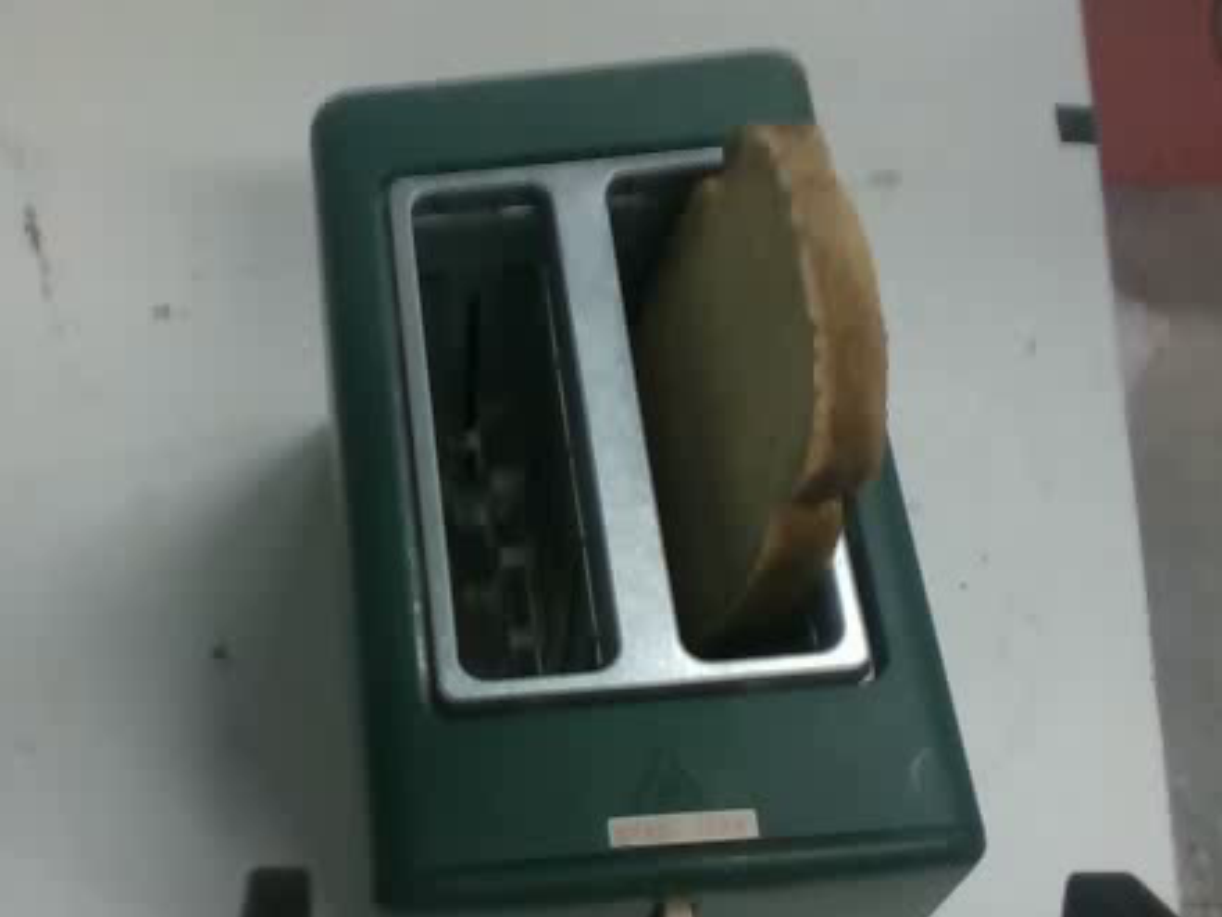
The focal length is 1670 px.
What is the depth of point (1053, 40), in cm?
62.4
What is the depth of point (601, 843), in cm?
34.8
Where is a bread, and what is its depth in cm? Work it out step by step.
Location: (759, 323)
Endpoints: (730, 146), (800, 616)
Size in pixels = sqrt((800 - 730)^2 + (616 - 146)^2) = 475 px
Actual size: about 10.5 cm
Depth = focal length * actual size / size in pixels = 1670 * 10.5 / 475 = 36.9 cm
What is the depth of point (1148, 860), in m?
0.502
